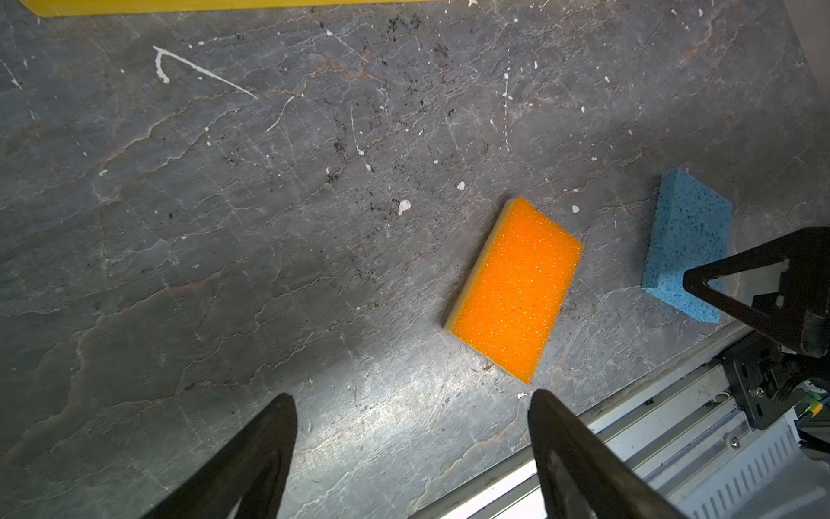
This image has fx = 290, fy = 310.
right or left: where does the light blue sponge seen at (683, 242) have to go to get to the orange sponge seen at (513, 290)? left
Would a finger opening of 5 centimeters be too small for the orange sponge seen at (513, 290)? yes
